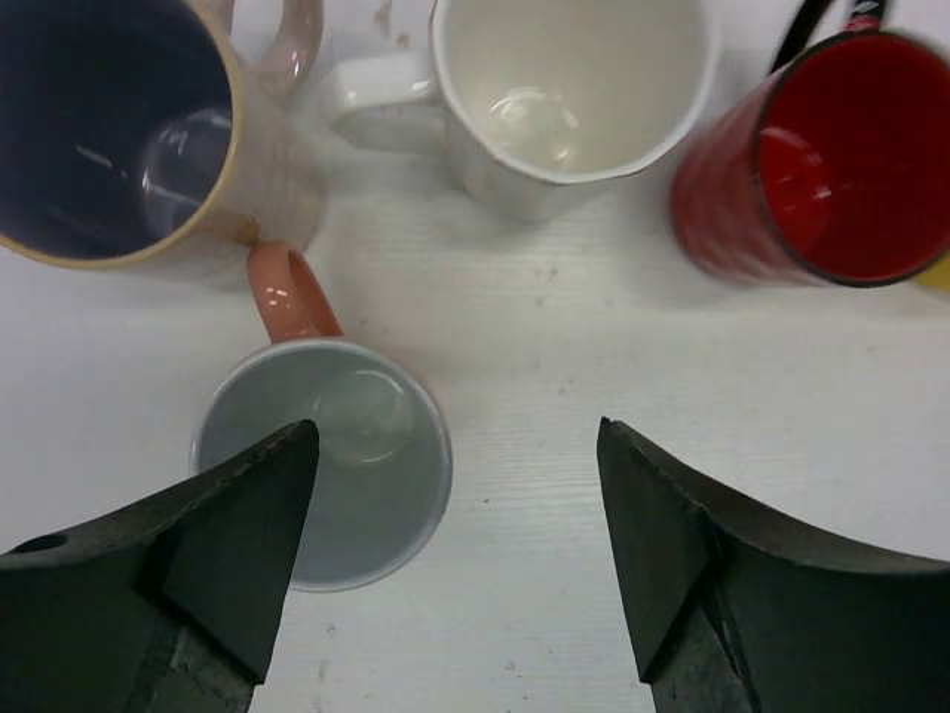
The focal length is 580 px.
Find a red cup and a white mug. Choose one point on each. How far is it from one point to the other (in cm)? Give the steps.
Red cup: pixel (817, 184), depth ≈ 27.0 cm
White mug: pixel (625, 63), depth ≈ 19.2 cm
Gap in the image plane ≈ 11.1 cm
Depth gap = 27.0 − 19.2 = 7.8 cm
Total distance = √(gap in the image plane² + depth gap²) = √(11.1² + 7.8²) = 13.6 cm
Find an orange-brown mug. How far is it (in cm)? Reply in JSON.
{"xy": [383, 476], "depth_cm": 26.6}
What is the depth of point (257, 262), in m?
0.198
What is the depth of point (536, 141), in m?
0.276
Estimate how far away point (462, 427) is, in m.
0.287
